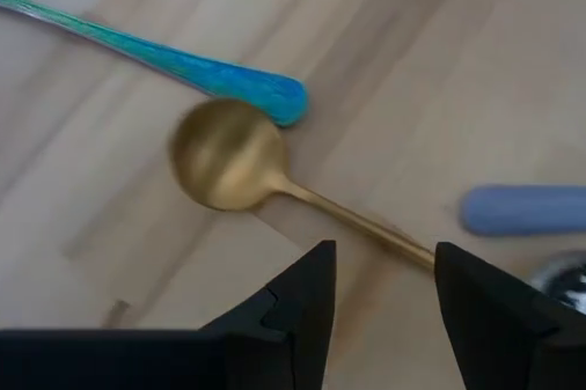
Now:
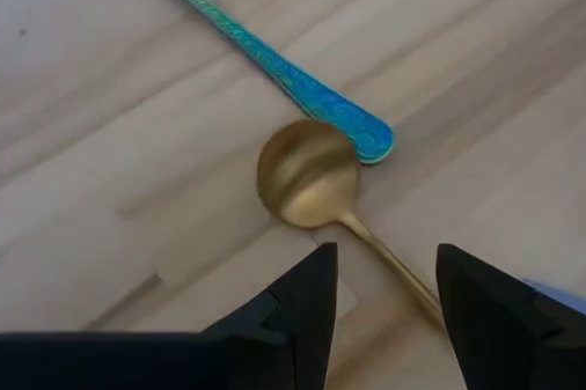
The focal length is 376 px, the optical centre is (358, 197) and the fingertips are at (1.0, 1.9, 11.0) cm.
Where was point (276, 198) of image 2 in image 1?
[201, 189]
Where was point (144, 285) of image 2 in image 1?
[112, 313]
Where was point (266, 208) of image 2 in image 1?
[198, 202]
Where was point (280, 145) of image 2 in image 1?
[186, 134]
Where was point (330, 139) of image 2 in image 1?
[239, 113]
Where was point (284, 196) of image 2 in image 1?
[209, 184]
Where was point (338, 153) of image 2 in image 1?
[252, 124]
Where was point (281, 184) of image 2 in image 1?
[203, 173]
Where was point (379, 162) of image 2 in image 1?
[298, 120]
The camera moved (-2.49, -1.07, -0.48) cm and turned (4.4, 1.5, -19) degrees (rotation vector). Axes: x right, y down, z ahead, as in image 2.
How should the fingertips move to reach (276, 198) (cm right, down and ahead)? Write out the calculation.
Same point in image 1: (201, 189)
Lens distortion: small
Without the rotation = (201, 189) rotated by (-4.4, -1.5, 19) degrees = (197, 165)
Parallax in x = 197 − 276 = -79 px
Pixels from centre = 197 − 358 = -161 px
Depth = (focal length × move right − pixels from centre × move ahead) / parallax = (376 × (-2.49) − (-161) × (-0.48)) / (-79) = (-936.24 − 77.28) / (-79) = -1013.52 / (-79) = 12.8 cm
Right of the camera = (x − centre x) × depth / focal length = (276 − 358) × 12.8 / 376 = -2.8 cm
Down from the camera = (y − centre y) × depth / focal length = (198 − 197) × 12.8 / 376 = 0.0 cm
Offset = (right, down, depth) − fingertips = (-2.8, 0.0, 12.8) − (1.0, 1.9, 11.0) = (-3.8, -1.9, 1.8) cm
Would the fingertips close on that exact spot? no
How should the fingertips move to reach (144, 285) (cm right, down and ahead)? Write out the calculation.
Same point in image 1: (112, 313)
Lens distortion: small
Without the rotation = (112, 313) rotated by (-4.4, -1.5, 19) degrees = (63, 255)
Parallax in x = 63 − 144 = -81 px
Pixels from centre = 63 − 358 = -295 px
Depth = (focal length × move right − pixels from centre × move ahead) / parallax = (376 × (-2.49) − (-295) × (-0.48)) / (-81) = (-936.24 − 141.6) / (-81) = -1077.84 / (-81) = 13.3 cm
Right of the camera = (x − centre x) × depth / focal length = (144 − 358) × 13.3 / 376 = -7.6 cm
Down from the camera = (y − centre y) × depth / focal length = (285 − 197) × 13.3 / 376 = 3.1 cm
Offset = (right, down, depth) − fingertips = (-7.6, 3.1, 13.3) − (1.0, 1.9, 11.0) = (-8.6, 1.2, 2.3) cm
Would the fingertips close on that exact spot? no
